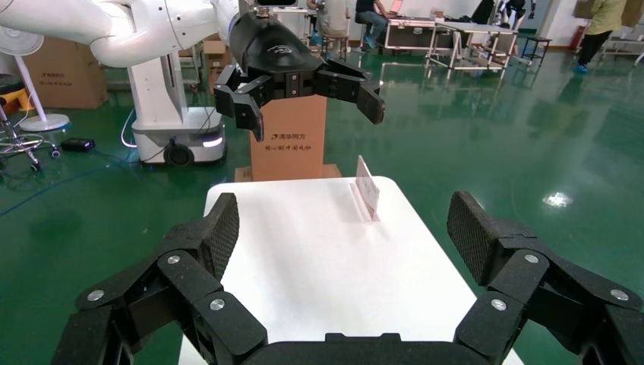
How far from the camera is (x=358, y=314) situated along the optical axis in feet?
1.993

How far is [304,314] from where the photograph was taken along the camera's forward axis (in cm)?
60.4

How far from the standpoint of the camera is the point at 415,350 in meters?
0.069

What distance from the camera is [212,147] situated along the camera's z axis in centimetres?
241.7

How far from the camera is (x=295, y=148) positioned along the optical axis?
1676 millimetres

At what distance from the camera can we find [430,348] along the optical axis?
69mm
